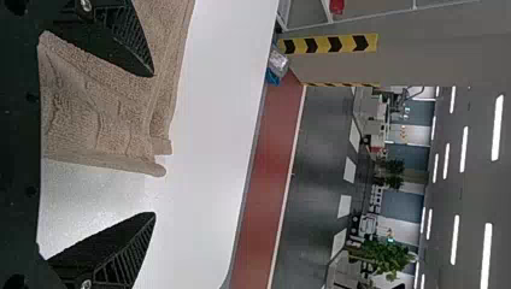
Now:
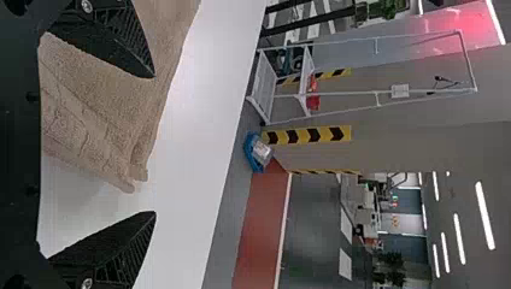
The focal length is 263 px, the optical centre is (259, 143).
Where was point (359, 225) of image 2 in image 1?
[367, 135]
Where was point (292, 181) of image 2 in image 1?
[306, 93]
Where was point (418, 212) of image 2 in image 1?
[428, 124]
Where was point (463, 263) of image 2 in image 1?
[461, 171]
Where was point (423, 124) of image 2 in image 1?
[462, 33]
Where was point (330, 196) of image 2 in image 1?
[343, 108]
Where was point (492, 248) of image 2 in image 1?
[494, 159]
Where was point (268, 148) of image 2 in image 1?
[284, 59]
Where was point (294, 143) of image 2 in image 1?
[313, 53]
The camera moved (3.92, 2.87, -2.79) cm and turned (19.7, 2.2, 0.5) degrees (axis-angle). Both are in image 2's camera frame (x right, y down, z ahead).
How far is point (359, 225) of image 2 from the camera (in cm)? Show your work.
In image 1: (367, 135)
Lens distortion: small
Corrected for the turn = (367, 135) rotated by (-19.7, -2.2, -0.5) degrees = (361, 227)
Parallax in x = 361 - 359 = 2 px, too small to triangulate
Depth by eye ≈ 807.6 cm
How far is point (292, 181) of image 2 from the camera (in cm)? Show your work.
In image 1: (306, 93)
Lens distortion: small
Corrected for the turn = (306, 93) rotated by (-19.7, -2.2, -0.5) degrees = (295, 184)
Parallax in x = 295 - 292 = 3 px, too small to triangulate
Depth by eye ≈ 324.1 cm
